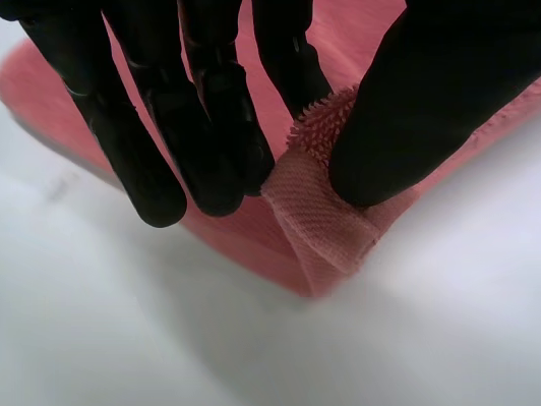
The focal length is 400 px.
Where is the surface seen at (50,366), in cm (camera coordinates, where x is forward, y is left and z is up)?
(20.2, 11.5, -8.5)

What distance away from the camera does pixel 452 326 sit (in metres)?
0.17

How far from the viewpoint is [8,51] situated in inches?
13.31

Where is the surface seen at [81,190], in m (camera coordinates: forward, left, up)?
(0.249, 0.118, 0.008)

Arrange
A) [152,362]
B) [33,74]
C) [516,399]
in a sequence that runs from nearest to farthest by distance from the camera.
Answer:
1. [516,399]
2. [152,362]
3. [33,74]

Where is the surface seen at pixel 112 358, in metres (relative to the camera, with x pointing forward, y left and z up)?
(0.197, 0.080, -0.078)

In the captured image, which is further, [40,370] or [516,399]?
[40,370]

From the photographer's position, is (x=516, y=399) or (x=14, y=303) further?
(x=14, y=303)

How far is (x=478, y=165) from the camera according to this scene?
19.5cm

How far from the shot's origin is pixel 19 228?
0.804ft

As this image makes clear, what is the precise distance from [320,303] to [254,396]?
0.05m

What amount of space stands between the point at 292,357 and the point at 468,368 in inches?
2.89

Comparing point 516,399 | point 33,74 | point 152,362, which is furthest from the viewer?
point 33,74

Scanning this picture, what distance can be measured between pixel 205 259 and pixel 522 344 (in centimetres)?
14.8

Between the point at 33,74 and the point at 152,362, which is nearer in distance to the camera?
the point at 152,362

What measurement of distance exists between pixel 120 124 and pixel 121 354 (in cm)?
13.0

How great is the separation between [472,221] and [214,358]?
0.448 ft

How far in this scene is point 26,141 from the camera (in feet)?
0.92

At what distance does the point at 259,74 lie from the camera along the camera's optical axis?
0.25 metres

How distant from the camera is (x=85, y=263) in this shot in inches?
8.82

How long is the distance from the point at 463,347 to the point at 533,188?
8.2 centimetres

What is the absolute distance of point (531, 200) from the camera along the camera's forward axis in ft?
0.60

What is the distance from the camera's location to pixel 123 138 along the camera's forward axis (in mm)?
118
